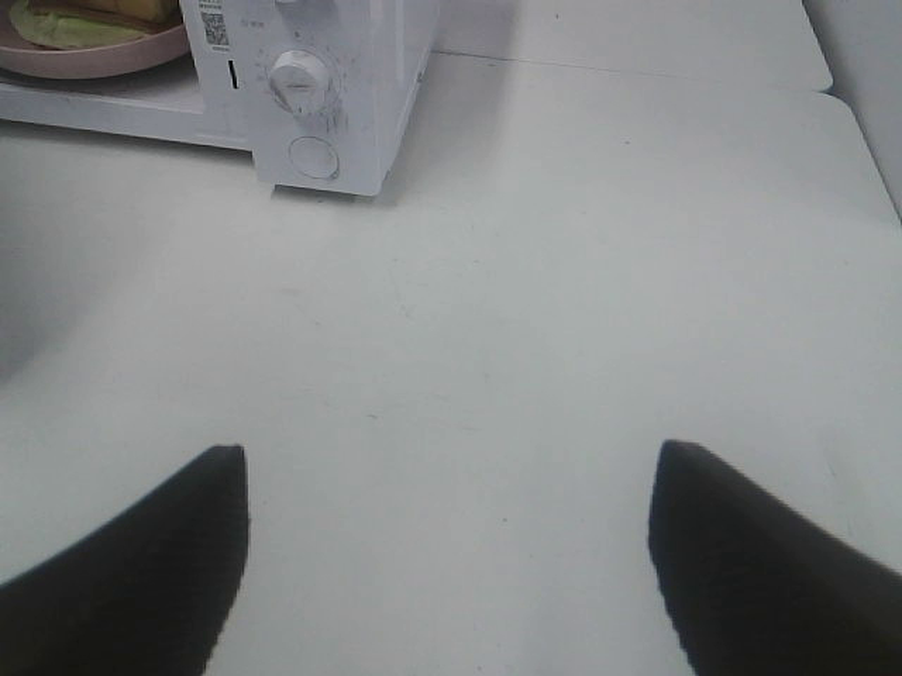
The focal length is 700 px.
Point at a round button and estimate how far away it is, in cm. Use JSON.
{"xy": [314, 158], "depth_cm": 50.1}
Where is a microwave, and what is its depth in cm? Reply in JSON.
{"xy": [302, 83], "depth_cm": 44.0}
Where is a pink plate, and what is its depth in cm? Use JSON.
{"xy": [23, 57], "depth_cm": 51.4}
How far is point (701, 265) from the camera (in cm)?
50.9
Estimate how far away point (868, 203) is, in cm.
56.5
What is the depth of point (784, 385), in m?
0.442
